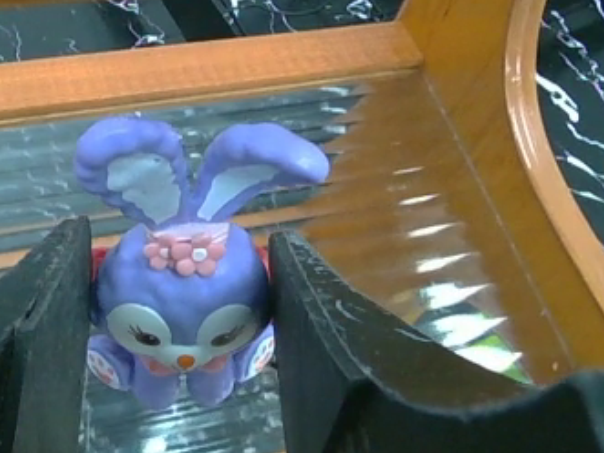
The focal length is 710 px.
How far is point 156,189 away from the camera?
0.372 feet

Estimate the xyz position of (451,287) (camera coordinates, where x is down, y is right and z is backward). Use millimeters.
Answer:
(17, 41, -212)

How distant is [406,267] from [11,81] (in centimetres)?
12.6

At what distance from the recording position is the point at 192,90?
21.2 cm

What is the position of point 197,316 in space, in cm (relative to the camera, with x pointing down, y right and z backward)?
(1.6, -1.8, -12.5)

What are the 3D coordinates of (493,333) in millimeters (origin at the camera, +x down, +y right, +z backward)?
(29, 52, -209)

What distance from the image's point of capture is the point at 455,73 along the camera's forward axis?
0.226m

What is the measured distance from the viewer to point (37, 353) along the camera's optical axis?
8.0 centimetres

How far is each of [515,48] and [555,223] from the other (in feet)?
0.161

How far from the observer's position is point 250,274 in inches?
4.57

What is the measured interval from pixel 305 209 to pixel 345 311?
4.37 inches

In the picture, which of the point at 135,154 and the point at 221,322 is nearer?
the point at 135,154

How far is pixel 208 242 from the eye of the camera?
0.407 ft

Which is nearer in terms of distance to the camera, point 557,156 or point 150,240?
point 150,240

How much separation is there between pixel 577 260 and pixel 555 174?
0.082ft

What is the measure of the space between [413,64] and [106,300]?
166mm

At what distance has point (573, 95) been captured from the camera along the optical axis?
484 mm

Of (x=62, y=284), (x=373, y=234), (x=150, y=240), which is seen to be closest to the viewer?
(x=62, y=284)

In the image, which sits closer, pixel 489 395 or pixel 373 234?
pixel 489 395

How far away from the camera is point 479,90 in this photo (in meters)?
0.217

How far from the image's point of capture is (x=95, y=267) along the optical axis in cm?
13.0

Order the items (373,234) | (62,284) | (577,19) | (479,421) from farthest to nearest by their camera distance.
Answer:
(577,19), (373,234), (62,284), (479,421)

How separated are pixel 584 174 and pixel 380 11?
16.4cm
